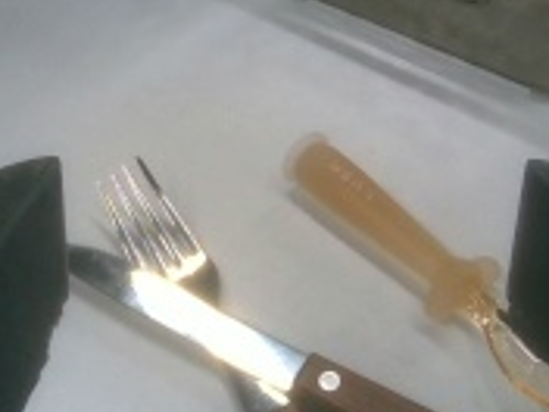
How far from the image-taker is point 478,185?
0.242 m

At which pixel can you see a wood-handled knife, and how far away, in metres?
[378,401], 0.183 metres

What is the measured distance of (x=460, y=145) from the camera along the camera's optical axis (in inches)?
10.06

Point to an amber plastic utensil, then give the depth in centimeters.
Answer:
(378, 226), 22.2 centimeters

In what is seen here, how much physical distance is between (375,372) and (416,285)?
33mm

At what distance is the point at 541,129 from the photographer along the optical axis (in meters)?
0.254

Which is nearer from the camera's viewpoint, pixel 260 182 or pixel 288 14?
pixel 260 182

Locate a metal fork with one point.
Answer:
(151, 226)

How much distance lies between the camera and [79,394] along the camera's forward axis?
8.23 inches

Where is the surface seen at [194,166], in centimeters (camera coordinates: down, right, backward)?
(-1.6, -3.2, -26.9)

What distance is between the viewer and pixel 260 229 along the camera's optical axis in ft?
0.795

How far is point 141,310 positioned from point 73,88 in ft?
0.456

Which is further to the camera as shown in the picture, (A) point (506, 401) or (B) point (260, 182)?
(B) point (260, 182)

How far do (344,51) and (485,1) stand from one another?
0.069 metres

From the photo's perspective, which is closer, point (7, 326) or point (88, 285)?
point (7, 326)

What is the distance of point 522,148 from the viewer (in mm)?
250

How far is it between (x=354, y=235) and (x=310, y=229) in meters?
0.015

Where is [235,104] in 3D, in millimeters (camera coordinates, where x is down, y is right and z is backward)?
(-44, -17, -290)

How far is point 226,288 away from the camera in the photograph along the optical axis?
8.98 inches

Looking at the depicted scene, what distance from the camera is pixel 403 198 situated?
242 millimetres
